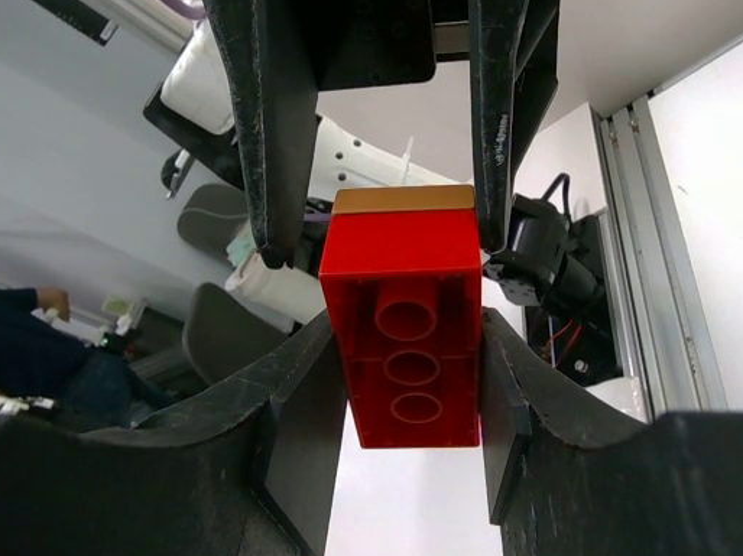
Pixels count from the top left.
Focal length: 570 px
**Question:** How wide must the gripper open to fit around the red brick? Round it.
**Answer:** 3 cm

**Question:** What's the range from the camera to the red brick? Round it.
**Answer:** 12 cm

